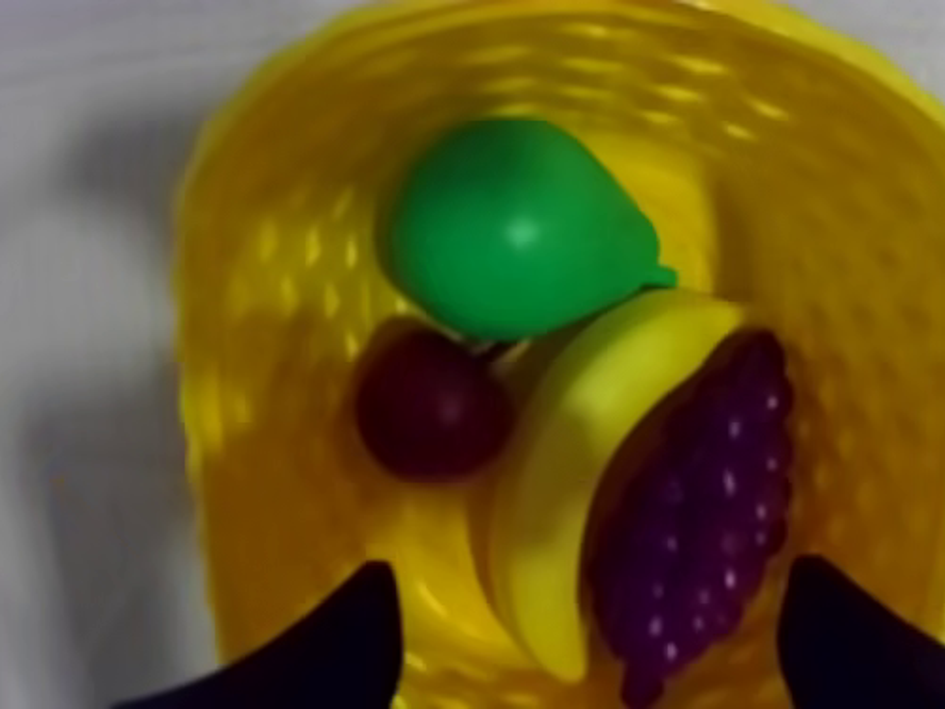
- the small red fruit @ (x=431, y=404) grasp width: 4.7 centimeters
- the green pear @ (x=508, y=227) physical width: 7.3 centimeters
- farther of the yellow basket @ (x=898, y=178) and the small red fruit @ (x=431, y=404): The small red fruit
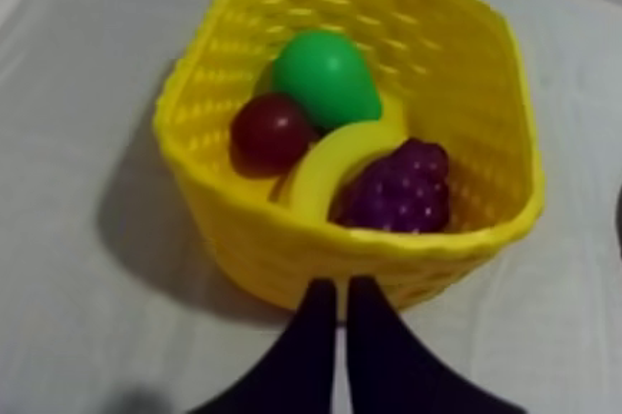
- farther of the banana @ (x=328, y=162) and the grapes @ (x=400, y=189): The banana
